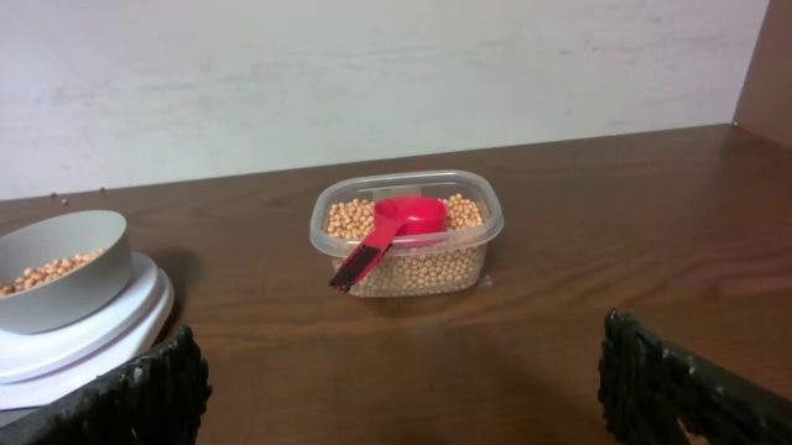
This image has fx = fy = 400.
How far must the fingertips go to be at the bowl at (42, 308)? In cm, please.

31.0 centimeters.

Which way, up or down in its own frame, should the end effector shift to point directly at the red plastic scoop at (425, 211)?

Down.

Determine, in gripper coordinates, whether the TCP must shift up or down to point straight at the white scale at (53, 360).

Down.

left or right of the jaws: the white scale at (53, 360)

Left.

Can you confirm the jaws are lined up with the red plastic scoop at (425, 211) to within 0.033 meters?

Nope.

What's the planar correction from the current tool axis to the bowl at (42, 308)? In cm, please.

Left by 24.8 centimeters and down by 10.2 centimeters.

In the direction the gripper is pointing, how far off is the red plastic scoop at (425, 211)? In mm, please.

255 millimeters.

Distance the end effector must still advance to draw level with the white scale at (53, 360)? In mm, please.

138 millimeters.

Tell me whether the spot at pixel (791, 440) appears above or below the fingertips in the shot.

Below.

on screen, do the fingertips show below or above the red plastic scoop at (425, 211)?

Below.

